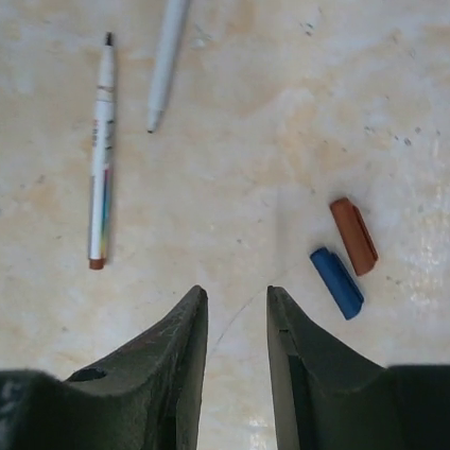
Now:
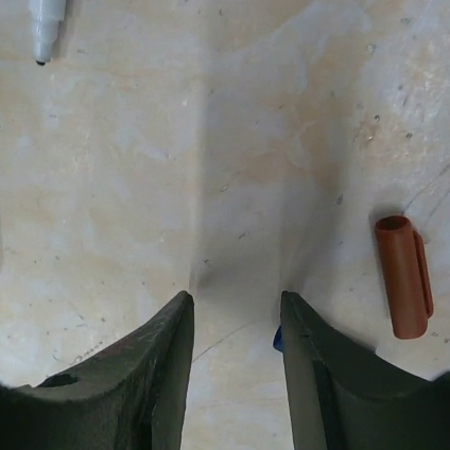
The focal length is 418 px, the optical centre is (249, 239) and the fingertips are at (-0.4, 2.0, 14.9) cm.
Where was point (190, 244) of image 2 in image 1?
[228, 230]
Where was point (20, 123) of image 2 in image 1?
[135, 167]
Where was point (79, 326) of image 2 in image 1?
[157, 300]
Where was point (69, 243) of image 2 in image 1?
[156, 238]
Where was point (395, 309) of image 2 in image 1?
[351, 254]
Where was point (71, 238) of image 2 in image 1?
[157, 234]
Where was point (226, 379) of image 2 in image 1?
[256, 332]
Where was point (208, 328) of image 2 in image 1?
[242, 291]
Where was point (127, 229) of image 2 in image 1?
[191, 224]
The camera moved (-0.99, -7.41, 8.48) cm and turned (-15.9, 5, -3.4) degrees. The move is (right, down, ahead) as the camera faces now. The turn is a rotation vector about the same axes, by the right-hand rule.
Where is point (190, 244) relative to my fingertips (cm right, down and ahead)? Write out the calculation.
Same point in image 1: (228, 230)
Lens distortion: small
Corrected for the turn = (228, 230) rotated by (15.9, -5, 3.4) degrees = (193, 107)
Shift in y = 107 − 244 = -137 px
Pixels from centre = 107 − 239 = -132 px
Depth = (focal length × move down − pixels from centre × move ahead) / shift = (418 × (-7.41) − (-132) × 8.48) / (-137) = (-3097.38 − (-1119.36)) / (-137) = -1978.02 / (-137) = 14.4 cm
Right of the camera = (x − centre x) × depth / focal length = (190 − 249) × 14.4 / 418 = -2.0 cm
Down from the camera = (y − centre y) × depth / focal length = (244 − 239) × 14.4 / 418 = 0.2 cm
Offset = (right, down, depth) − fingertips = (-2.0, 0.2, 14.4) − (-0.4, 2.0, 14.9) = (-1.6, -1.8, -0.5) cm
Is that point where the fingertips would close? maybe
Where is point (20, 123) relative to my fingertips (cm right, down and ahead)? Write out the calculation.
Same point in image 1: (135, 167)
Lens distortion: small
Corrected for the turn = (135, 167) rotated by (15.9, -5, 3.4) degrees = (90, 25)
Shift in y = 25 − 123 = -98 px
Pixels from centre = 25 − 239 = -214 px
Depth = (focal length × move down − pixels from centre × move ahead) / shift = (418 × (-7.41) − (-214) × 8.48) / (-98) = (-3097.38 − (-1814.72)) / (-98) = -1282.66 / (-98) = 13.1 cm
Right of the camera = (x − centre x) × depth / focal length = (20 − 249) × 13.1 / 418 = -7.2 cm
Down from the camera = (y − centre y) × depth / focal length = (123 − 239) × 13.1 / 418 = -3.6 cm
Offset = (right, down, depth) − fingertips = (-7.2, -3.6, 13.1) − (-0.4, 2.0, 14.9) = (-6.8, -5.6, -1.8) cm
Is that point where the fingertips would close? no
